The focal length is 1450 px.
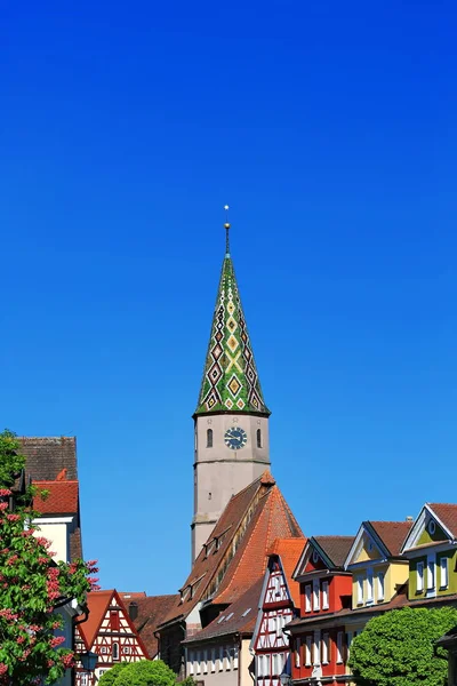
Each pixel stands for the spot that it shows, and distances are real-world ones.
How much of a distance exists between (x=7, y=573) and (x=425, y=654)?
18.1 metres

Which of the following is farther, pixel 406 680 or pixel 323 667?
pixel 323 667

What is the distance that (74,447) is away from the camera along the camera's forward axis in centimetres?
4522

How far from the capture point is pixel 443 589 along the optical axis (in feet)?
146

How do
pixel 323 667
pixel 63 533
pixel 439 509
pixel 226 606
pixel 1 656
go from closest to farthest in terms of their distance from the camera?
pixel 1 656 → pixel 63 533 → pixel 439 509 → pixel 323 667 → pixel 226 606

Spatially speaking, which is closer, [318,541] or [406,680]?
[406,680]

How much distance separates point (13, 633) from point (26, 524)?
6.87 metres

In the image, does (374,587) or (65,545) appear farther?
(374,587)

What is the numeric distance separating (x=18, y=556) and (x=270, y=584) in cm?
3895

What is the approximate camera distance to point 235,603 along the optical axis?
76750mm

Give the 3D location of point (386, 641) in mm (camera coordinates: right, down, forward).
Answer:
(4519, 8532, 41406)

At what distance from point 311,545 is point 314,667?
4.65 meters

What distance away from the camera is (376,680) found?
41.6m

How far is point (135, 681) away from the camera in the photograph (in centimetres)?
7962

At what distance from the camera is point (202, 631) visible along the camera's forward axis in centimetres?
7856

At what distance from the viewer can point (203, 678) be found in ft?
254

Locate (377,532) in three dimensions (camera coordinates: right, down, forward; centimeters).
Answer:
(522, 661, 5072)

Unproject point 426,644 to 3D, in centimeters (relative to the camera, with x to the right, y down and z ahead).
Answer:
(556, 845, 4069)

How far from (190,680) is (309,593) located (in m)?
22.3

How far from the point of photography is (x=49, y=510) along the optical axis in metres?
38.4

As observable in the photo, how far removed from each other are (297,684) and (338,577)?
5.59 metres

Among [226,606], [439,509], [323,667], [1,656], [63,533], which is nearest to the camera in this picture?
[1,656]

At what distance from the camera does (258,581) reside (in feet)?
248
